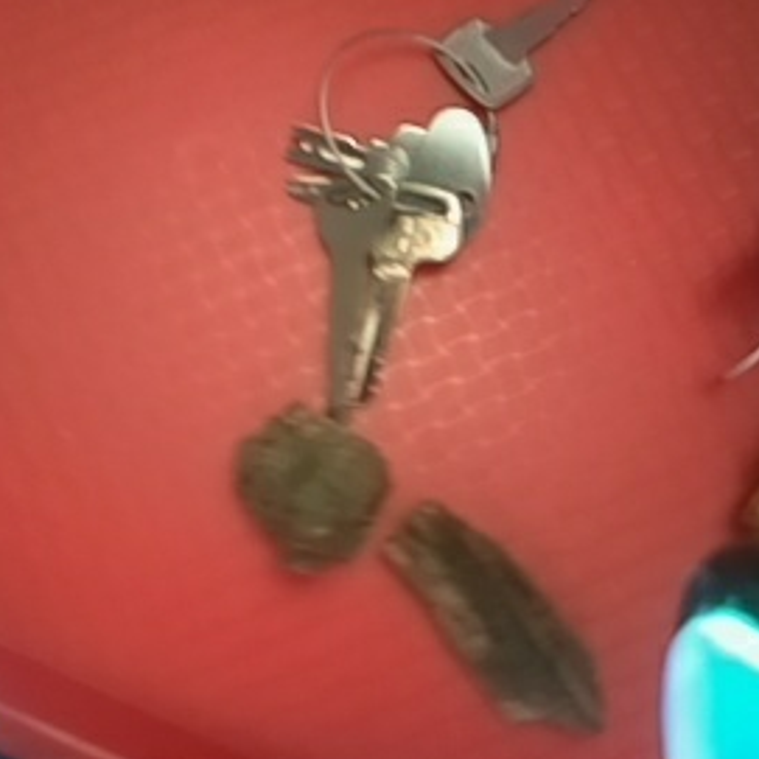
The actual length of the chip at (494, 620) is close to 0.063 metres.
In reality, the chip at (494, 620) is 0.025 metres wide.
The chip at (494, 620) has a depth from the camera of 0.209 metres.
